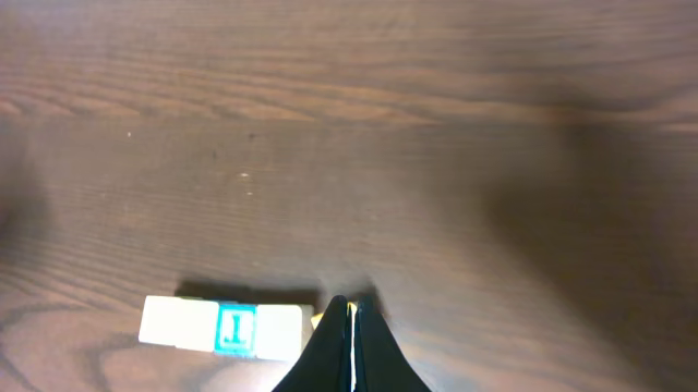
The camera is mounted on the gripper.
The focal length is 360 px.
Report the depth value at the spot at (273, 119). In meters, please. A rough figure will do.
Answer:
Approximately 0.31 meters.
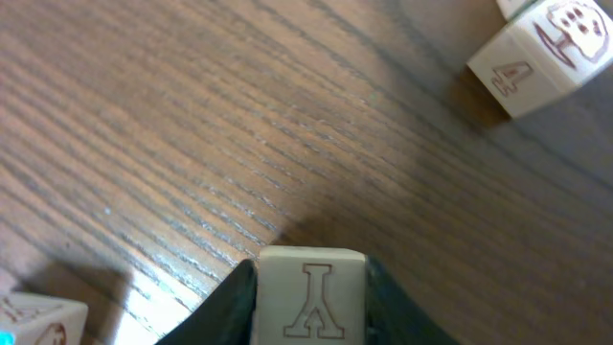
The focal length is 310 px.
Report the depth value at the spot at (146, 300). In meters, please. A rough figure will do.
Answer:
Approximately 0.11 meters.
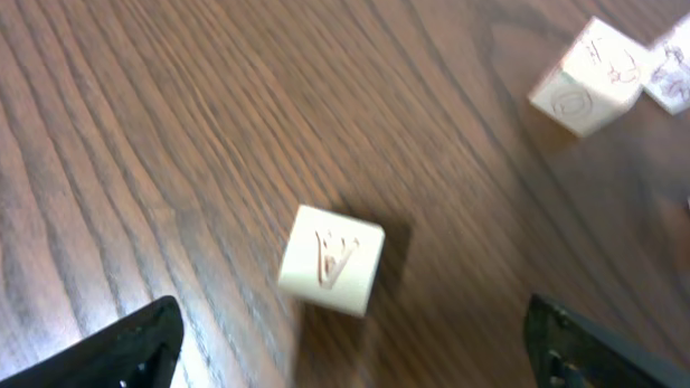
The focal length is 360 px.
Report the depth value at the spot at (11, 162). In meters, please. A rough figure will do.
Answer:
Approximately 0.16 meters.
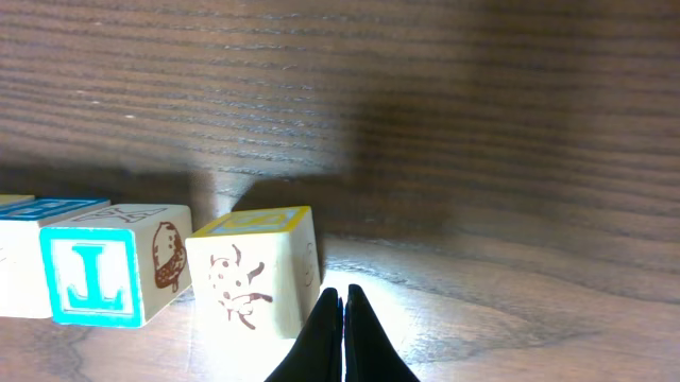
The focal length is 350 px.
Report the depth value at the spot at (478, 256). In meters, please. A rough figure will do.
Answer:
Approximately 0.11 meters.
